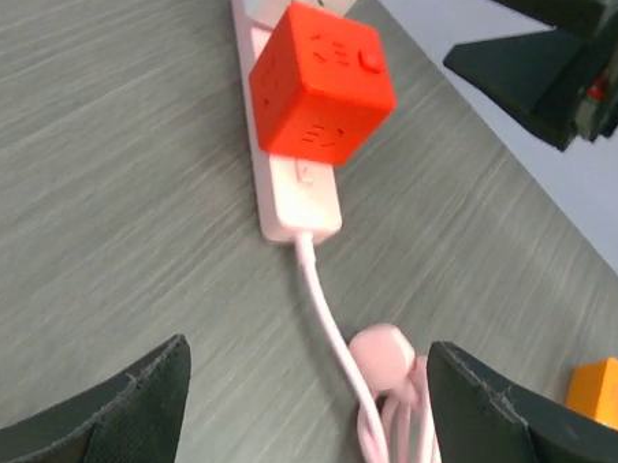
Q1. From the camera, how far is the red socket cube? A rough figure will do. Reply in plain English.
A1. That's 270 millimetres.

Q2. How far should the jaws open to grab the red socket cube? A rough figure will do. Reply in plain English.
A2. I'd estimate 81 millimetres.

